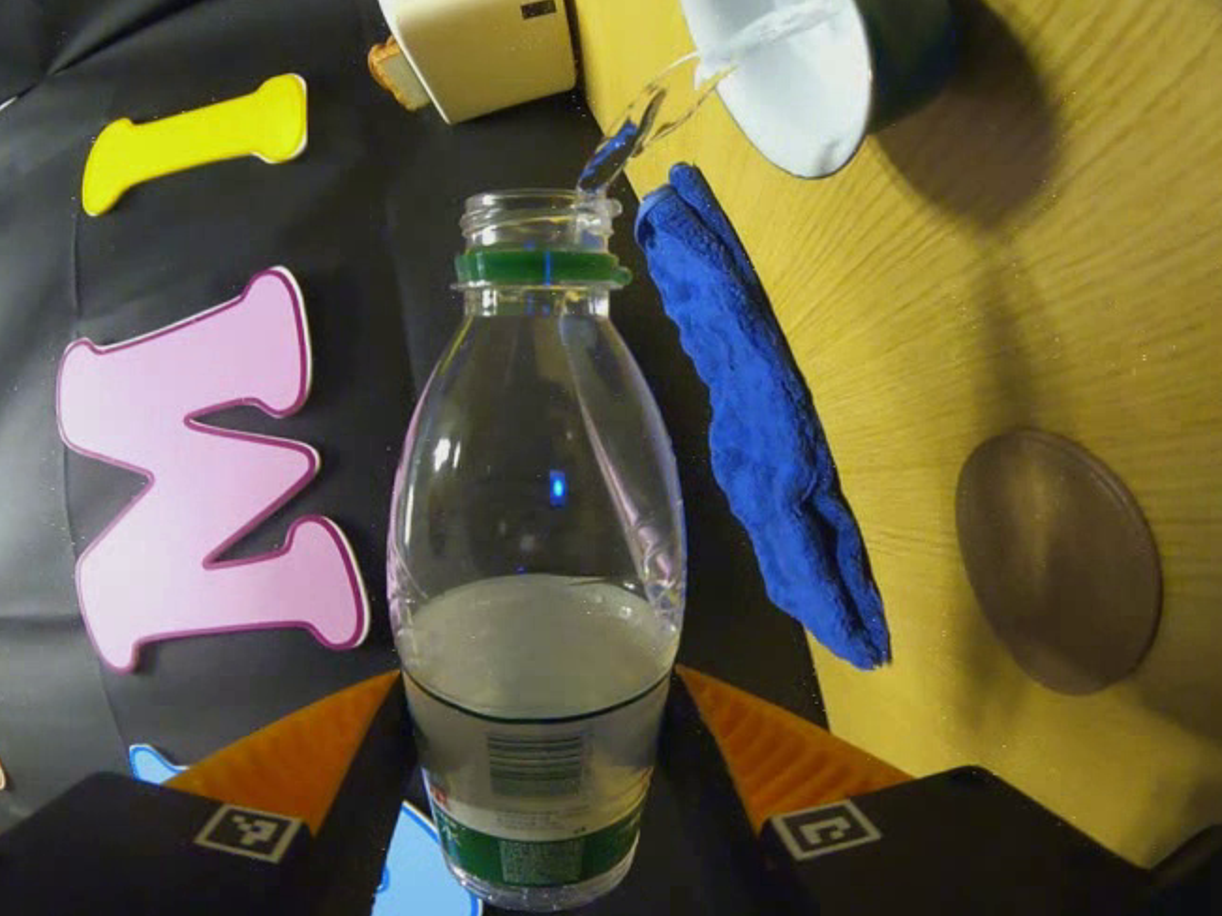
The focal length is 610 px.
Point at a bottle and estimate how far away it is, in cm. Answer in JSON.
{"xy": [541, 524], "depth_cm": 9.7}
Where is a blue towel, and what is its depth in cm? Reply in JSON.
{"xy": [774, 468], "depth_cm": 29.4}
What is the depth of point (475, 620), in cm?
9.9
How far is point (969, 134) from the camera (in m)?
0.090
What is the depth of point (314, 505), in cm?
45.1
